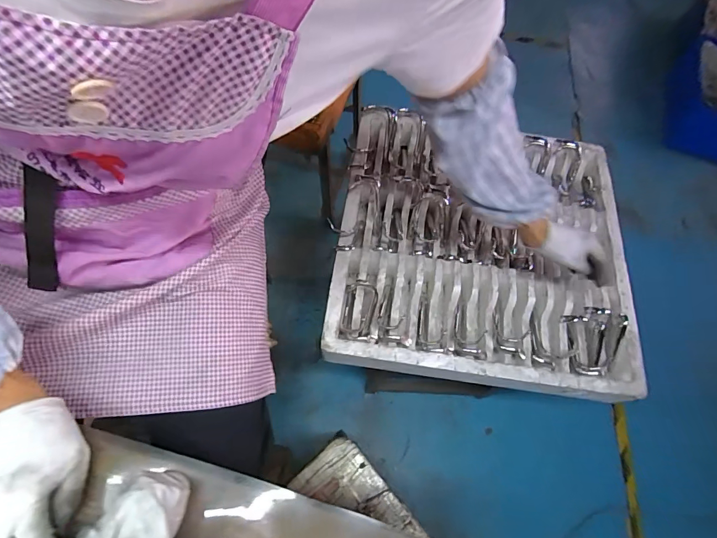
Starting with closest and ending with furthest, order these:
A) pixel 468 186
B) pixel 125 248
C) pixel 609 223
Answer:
pixel 125 248 < pixel 468 186 < pixel 609 223

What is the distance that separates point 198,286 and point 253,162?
0.218 meters

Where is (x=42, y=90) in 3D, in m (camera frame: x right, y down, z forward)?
(-0.155, -0.088, 0.192)

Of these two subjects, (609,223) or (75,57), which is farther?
(609,223)

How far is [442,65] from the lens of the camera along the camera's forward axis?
1.098ft

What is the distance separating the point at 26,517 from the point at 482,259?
0.715 metres

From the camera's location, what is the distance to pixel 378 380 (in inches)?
41.26

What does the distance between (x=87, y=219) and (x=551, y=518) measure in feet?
4.764

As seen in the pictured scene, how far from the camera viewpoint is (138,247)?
0.441 meters

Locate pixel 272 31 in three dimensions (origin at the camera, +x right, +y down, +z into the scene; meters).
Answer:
(-0.050, -0.137, 0.225)

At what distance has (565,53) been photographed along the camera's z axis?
6.622 feet

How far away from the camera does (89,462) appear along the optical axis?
0.337m

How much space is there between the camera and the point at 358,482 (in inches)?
27.78

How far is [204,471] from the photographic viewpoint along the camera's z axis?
347 mm

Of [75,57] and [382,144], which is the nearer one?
[75,57]

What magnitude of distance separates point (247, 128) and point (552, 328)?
64.8 cm

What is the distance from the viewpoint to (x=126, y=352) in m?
0.450

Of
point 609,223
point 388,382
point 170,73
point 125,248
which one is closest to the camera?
point 170,73

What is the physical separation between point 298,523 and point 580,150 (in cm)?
88.7

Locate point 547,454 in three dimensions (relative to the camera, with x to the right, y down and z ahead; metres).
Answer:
(0.625, 0.613, 1.257)

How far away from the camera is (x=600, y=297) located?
0.702 metres

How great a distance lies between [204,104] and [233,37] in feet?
0.150

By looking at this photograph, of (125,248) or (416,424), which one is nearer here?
(125,248)
